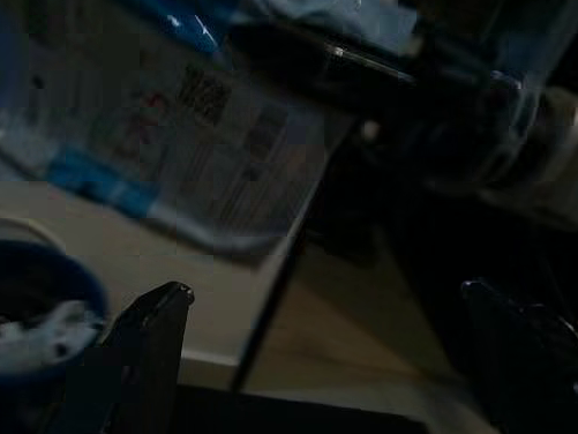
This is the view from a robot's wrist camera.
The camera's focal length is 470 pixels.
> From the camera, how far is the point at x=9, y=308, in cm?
About 81.7 cm.
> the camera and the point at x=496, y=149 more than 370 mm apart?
No.
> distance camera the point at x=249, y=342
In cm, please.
About 95.2 cm.
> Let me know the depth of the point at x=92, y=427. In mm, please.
About 64 mm.
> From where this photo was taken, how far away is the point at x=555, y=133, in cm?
About 19.9 cm.
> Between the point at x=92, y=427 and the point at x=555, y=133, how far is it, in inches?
About 8.0 in.
